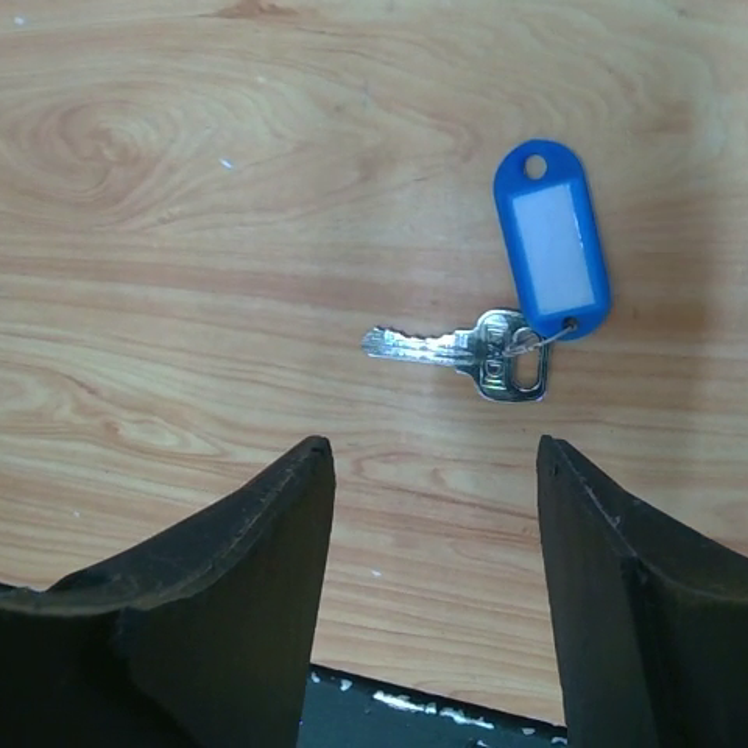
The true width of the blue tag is 2 centimetres.
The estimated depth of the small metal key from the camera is 18 centimetres.
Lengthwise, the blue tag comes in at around 5 centimetres.
